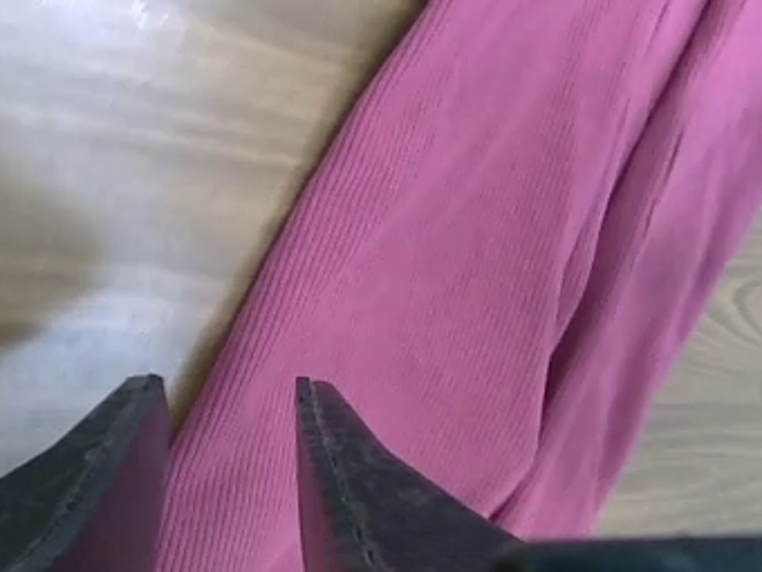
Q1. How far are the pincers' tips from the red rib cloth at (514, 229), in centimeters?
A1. 10.7

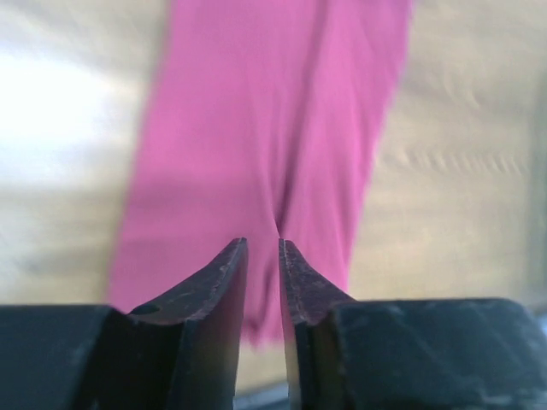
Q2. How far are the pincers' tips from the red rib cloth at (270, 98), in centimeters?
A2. 12.6

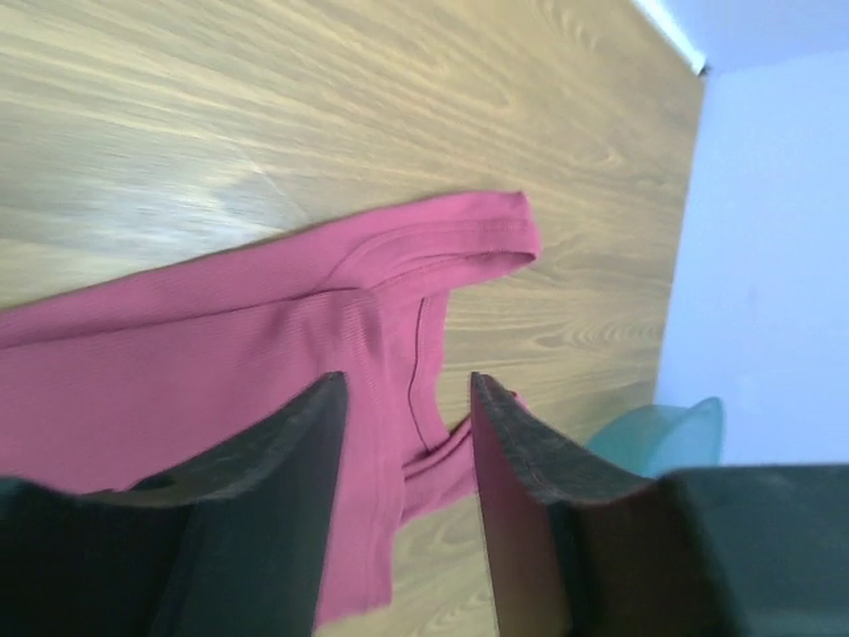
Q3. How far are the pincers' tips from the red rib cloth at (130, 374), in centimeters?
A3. 12.6

